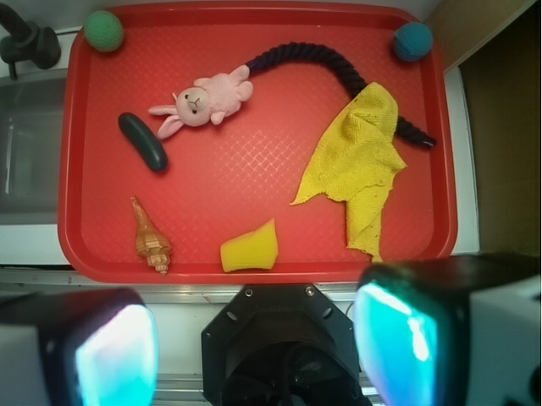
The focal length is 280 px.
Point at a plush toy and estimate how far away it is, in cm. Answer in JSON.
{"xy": [202, 101], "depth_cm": 25.3}
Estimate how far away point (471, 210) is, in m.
0.294
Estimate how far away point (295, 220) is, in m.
0.284
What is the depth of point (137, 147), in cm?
27.1
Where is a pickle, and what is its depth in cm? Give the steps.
Position in the image: (141, 142)
Endpoints: (123, 113), (165, 169)
Apparent size = √((165 - 123)² + (169 - 113)²) = 70 px
Physical size ≈ 7.0 cm
Distance from the camera = focal length × physical size / apparent size = 280 × 7.0 / 70 = 28.0 cm
